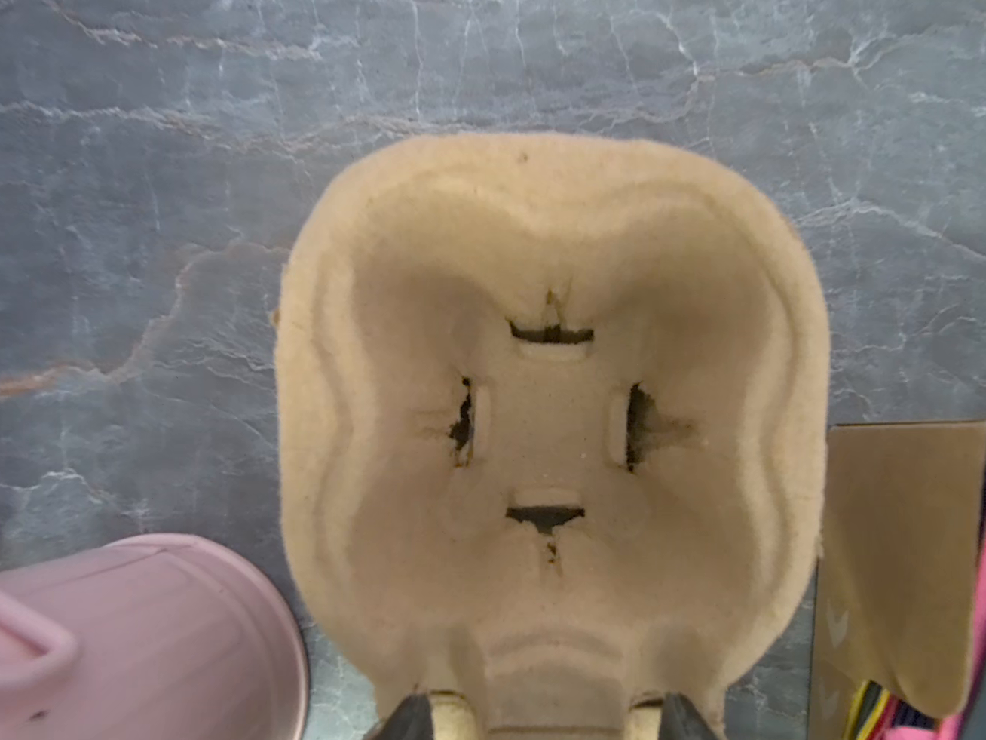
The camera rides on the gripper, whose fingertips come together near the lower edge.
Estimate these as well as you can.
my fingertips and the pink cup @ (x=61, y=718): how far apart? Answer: Distance is 8.7 centimeters.
